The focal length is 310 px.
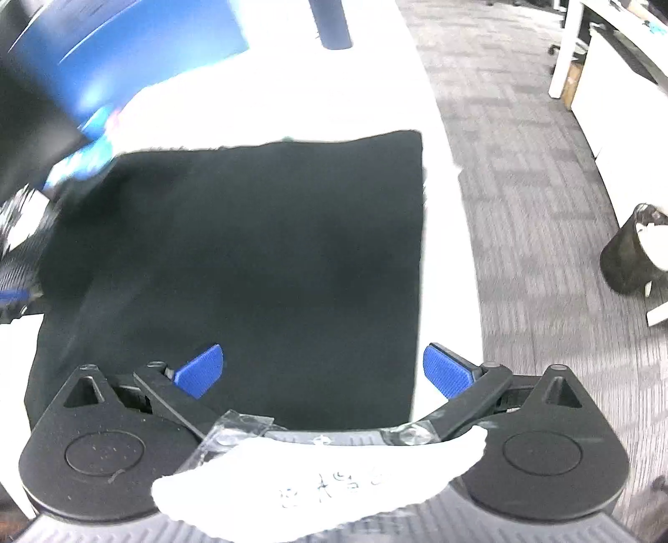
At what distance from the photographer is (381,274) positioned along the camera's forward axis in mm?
198

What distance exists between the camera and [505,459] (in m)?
0.045

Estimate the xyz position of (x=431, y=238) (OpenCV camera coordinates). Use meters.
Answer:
(0.076, -0.027, 0.206)

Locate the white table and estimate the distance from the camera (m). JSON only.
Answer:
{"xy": [376, 96], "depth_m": 0.273}

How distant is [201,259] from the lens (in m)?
0.230

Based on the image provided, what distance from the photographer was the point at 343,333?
0.626 ft

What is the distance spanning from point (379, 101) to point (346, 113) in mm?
38

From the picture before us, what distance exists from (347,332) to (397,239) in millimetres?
70

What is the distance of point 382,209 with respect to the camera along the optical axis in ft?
0.693

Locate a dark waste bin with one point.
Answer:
[635, 251]

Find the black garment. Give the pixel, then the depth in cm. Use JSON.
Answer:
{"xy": [251, 259], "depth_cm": 22.1}

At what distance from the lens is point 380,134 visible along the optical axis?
0.823 ft

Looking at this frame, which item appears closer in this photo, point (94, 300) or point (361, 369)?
point (361, 369)

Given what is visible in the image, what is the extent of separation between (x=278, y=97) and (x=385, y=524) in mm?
339

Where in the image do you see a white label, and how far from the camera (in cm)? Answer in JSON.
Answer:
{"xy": [326, 485], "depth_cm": 4.4}

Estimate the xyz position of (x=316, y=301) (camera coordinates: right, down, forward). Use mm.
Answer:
(-3, 16, 200)

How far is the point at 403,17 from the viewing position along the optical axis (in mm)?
363

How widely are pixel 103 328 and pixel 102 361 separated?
3.1 cm

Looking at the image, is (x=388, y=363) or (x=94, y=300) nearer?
(x=388, y=363)

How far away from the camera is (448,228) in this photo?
205mm

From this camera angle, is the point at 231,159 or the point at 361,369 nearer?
the point at 361,369
